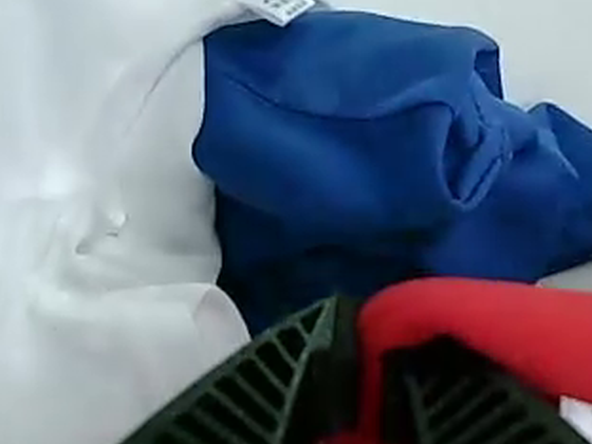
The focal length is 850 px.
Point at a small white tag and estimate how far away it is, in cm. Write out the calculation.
Location: (277, 6)
Edge pixels: (249, 7), (310, 7)
Apparent span = 310 - 249 = 61 px
Physical span ≈ 1.5 cm
Distance from the camera = focal length · physical span / apparent span = 850 · 1.5 / 61 = 20.9 cm
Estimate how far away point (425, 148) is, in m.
0.180
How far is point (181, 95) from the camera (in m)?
0.211
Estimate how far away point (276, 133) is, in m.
0.203
